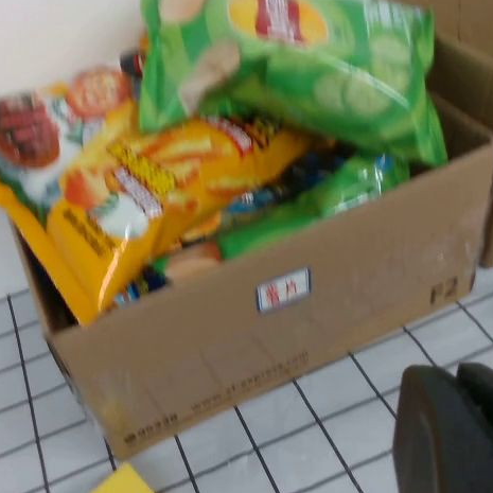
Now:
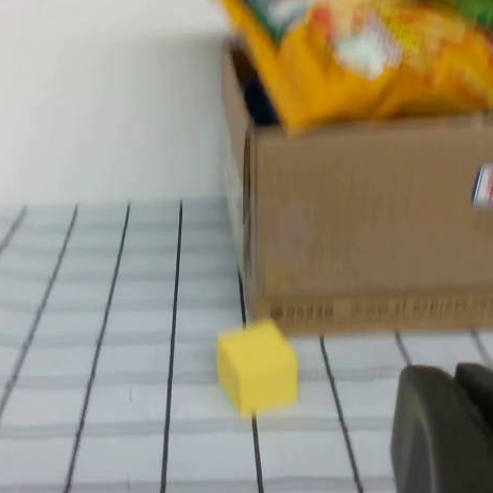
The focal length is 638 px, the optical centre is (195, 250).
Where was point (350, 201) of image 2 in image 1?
[158, 351]
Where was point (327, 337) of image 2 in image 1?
[180, 434]
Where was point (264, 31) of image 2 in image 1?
[27, 209]
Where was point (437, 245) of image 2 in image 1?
[243, 345]
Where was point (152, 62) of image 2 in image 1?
out of view
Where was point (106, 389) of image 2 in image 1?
out of view
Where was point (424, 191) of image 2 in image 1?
[217, 319]
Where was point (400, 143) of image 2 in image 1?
[183, 299]
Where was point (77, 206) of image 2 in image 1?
out of view
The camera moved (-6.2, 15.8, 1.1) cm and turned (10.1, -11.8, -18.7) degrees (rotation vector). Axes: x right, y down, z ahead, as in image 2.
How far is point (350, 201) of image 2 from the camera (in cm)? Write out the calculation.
Match in image 1: (158, 351)
Lens distortion: small
Corrected for the turn = (158, 351) rotated by (-10.1, 11.8, 18.7) degrees = (238, 473)
Shift in y = 473 - 201 = 272 px
Pixels from centre = 473 - 250 = 223 px
Depth = (focal length * move down - pixels from centre * move ahead) / shift = (638 * 15.8 - 223 * 1.1) / 272 = (10080.4 - 245.3) / 272 = 9835.1 / 272 = 36.2 cm
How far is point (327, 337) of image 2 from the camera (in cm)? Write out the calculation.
Match in image 1: (180, 434)
Lens distortion: small
Corrected for the turn = (180, 434) rotated by (-10.1, 11.8, 18.7) degrees = (232, 570)
Shift in y = 570 - 337 = 233 px
Pixels from centre = 570 - 250 = 320 px
Depth = (focal length * move down - pixels from centre * move ahead) / shift = (638 * 15.8 - 320 * 1.1) / 233 = (10080.4 - 352) / 233 = 9728.4 / 233 = 41.8 cm
